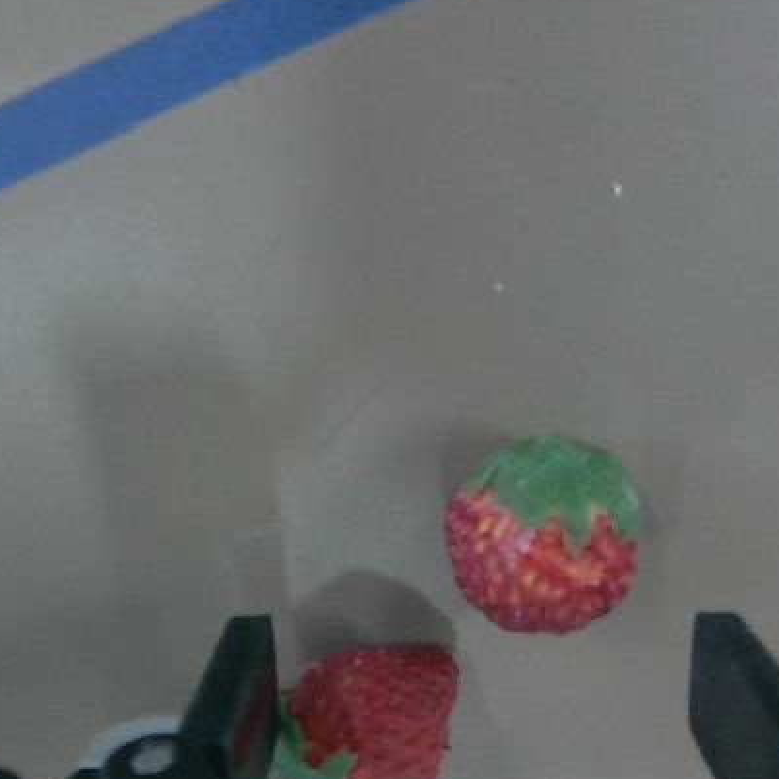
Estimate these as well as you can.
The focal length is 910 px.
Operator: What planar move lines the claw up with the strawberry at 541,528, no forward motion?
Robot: right by 0.7 cm; up by 2.8 cm
